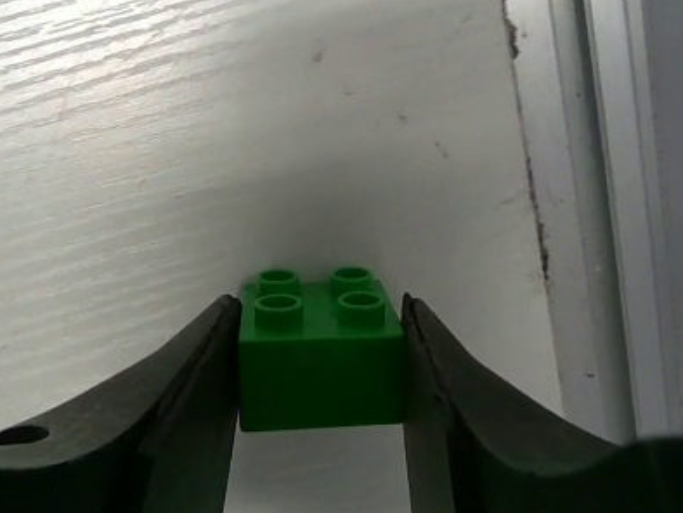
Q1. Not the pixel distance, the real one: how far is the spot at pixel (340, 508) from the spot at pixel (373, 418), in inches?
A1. 2.3

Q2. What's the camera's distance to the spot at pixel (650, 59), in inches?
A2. 6.4

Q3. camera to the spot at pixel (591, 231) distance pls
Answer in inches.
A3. 6.7

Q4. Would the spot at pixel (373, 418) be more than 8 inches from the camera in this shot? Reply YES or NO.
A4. NO

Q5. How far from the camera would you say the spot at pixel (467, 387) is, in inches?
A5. 3.7

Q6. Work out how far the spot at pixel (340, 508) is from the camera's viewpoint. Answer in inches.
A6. 6.9

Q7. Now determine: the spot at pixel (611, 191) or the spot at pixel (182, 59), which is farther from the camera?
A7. spot at pixel (611, 191)

